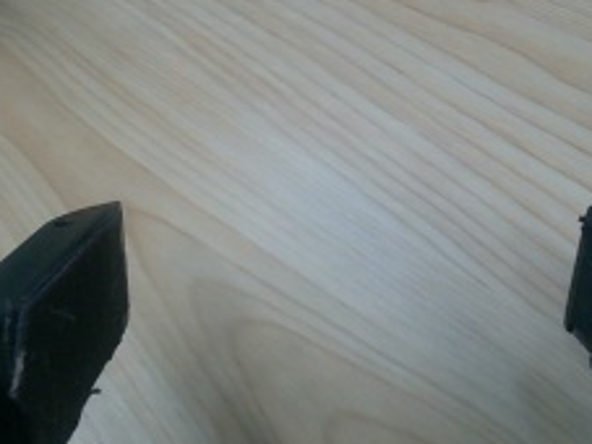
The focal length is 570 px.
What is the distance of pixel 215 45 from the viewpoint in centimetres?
19.0

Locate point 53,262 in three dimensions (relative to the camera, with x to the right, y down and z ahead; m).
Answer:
(-0.031, 0.005, 0.072)

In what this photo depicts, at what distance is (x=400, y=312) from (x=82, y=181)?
0.313ft

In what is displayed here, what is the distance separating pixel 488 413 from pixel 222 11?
157 mm

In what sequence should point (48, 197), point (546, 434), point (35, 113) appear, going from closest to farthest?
1. point (546, 434)
2. point (48, 197)
3. point (35, 113)

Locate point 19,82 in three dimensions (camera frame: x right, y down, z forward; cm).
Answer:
(-9.4, -4.8, 19.1)

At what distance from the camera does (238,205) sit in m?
0.15

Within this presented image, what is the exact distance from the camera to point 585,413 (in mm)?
110

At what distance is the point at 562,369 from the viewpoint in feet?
0.38

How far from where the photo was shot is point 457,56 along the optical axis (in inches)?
6.74

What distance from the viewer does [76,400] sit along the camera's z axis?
76 mm

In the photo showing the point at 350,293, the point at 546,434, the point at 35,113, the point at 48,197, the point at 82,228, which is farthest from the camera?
the point at 35,113

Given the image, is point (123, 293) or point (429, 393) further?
point (429, 393)

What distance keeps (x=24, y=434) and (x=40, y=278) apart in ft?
0.06

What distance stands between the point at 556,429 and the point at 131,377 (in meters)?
0.09

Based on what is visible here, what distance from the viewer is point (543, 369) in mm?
115

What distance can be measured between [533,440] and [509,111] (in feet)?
0.29

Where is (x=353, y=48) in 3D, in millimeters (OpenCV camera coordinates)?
(18, -55, 179)

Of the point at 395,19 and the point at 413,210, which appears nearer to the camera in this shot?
the point at 413,210

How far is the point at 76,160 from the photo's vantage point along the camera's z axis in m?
0.17

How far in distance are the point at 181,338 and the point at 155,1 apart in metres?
0.14

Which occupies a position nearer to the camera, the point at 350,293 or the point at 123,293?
the point at 123,293

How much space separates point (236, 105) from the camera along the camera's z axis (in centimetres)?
17.0
